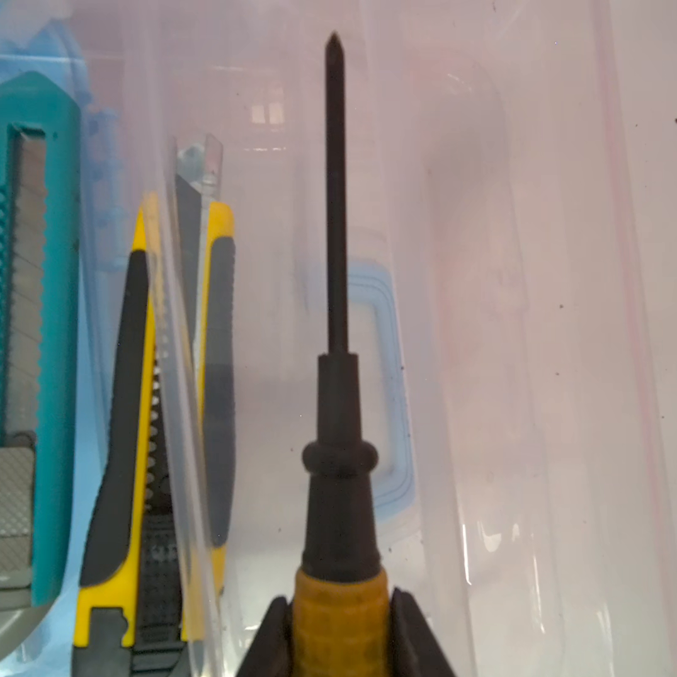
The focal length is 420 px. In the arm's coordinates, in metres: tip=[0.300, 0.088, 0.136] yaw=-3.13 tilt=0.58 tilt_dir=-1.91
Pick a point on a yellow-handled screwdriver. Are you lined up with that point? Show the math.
Yellow-handled screwdriver: at (339, 653)
Where the gripper would land: (330, 617)
Offset right in the image ≈ -0.002 m
Offset up in the image ≈ 0.002 m
Image right, in the arm's axes = (cos(yaw), sin(yaw)) = (cos(-3.13), sin(-3.13)) = (-1.000, -0.012)
Image up, in the arm's axes = (-sin(yaw), cos(yaw)) = (0.012, -1.000)
Move = offset right * image right + offset up * image up = -0.002 * (-1.000, -0.012) + 0.002 * (0.012, -1.000) = (0.002, -0.002) m
Goal = tip + move = (0.300, 0.088) + (0.002, -0.002) = (0.302, 0.086) m
Length of the move = sqrt(0.002^2 + (-0.002)^2) = 0.003 m
Lined up (within 0.02 m)? 0.003 < 0.02, so yes
